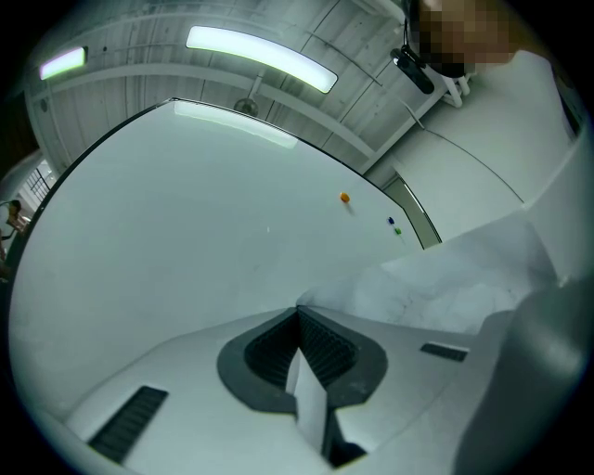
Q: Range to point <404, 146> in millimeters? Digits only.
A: 1203
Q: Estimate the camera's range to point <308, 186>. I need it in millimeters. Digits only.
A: 288
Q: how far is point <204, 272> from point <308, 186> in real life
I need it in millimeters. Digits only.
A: 246
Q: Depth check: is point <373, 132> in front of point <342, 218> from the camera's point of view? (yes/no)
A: No.
